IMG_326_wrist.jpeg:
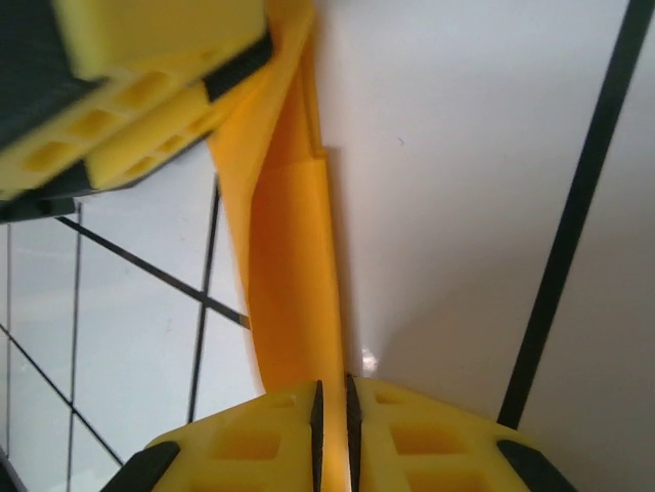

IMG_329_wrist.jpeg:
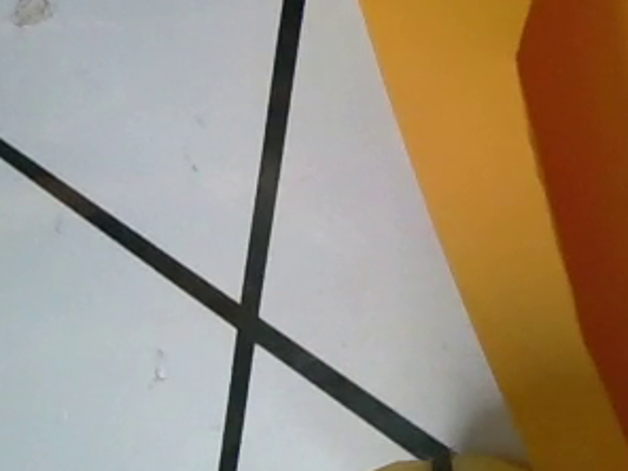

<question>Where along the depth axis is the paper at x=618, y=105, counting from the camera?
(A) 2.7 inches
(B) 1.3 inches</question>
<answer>(A)</answer>
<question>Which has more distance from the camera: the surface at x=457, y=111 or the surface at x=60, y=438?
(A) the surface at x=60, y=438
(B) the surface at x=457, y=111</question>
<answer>(A)</answer>
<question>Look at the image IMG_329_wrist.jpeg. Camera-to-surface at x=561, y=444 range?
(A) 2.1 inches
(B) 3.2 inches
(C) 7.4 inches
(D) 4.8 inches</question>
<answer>(B)</answer>
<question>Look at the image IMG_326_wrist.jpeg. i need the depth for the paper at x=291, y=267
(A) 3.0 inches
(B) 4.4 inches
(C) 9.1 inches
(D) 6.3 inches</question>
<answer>(B)</answer>
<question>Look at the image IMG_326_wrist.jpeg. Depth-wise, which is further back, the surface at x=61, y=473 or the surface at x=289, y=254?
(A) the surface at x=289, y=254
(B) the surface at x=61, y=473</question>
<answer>(B)</answer>
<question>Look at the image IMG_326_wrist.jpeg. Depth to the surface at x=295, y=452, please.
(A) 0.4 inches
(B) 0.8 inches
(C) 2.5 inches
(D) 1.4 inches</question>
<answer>(C)</answer>
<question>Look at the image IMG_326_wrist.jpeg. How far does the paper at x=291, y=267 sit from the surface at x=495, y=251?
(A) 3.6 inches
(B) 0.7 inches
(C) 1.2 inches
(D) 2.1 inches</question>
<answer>(D)</answer>
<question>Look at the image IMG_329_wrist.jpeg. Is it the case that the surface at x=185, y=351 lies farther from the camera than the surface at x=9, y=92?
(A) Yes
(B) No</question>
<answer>(B)</answer>
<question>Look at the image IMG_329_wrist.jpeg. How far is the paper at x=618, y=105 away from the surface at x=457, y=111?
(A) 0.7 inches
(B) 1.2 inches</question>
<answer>(A)</answer>
